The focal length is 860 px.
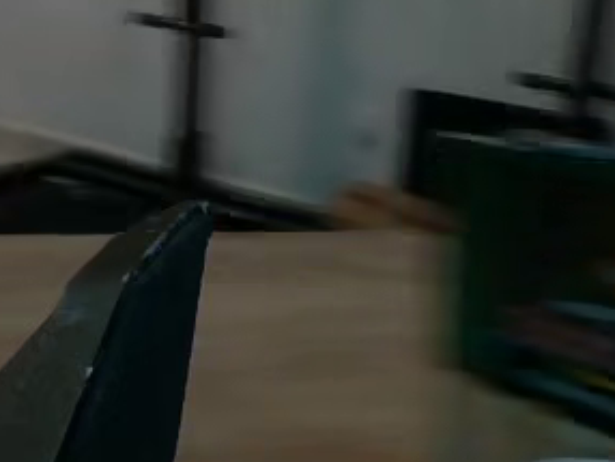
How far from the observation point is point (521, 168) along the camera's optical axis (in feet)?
0.843

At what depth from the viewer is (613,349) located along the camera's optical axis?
0.262 m

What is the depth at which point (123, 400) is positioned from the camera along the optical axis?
0.265ft

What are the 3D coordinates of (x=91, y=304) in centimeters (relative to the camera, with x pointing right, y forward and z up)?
(-2.0, 8.4, -0.7)

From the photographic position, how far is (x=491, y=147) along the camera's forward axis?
261mm

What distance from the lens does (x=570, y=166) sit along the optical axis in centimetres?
25.0

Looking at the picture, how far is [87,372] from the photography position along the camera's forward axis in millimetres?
76

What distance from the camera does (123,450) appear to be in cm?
8.0

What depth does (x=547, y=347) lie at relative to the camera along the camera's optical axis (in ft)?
0.895

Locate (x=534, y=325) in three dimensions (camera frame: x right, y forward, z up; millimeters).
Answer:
(74, 273, -30)

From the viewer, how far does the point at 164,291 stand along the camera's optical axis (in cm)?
9.2
